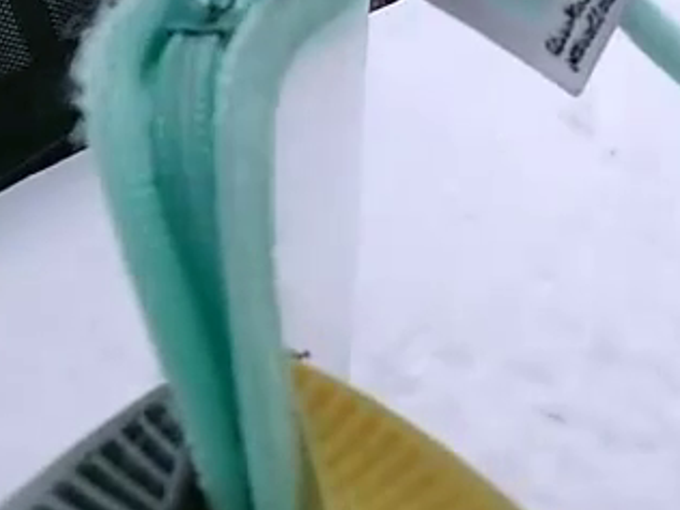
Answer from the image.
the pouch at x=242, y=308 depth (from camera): 113 mm
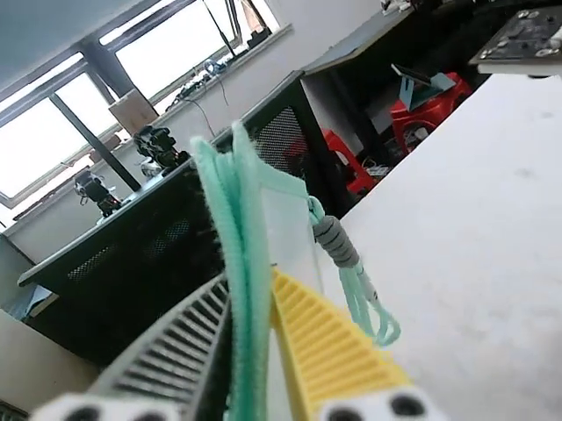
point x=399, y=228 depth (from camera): 472 mm
